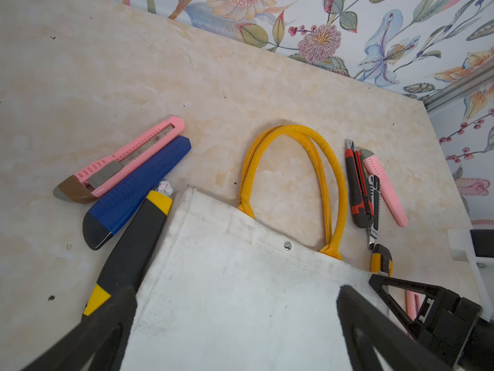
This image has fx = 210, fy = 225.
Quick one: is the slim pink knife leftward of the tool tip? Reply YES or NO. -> NO.
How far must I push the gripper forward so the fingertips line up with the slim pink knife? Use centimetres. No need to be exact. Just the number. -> 29
